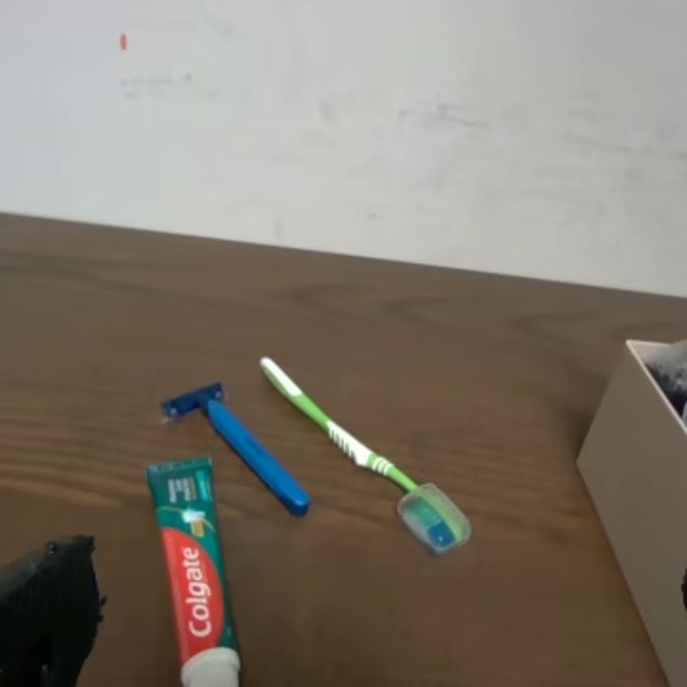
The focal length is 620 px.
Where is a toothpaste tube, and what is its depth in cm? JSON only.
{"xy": [178, 479], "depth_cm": 31.8}
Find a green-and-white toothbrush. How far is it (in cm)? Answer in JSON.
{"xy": [428, 512], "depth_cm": 32.0}
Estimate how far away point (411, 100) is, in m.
0.546
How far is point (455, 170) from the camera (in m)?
0.580
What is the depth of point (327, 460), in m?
0.362
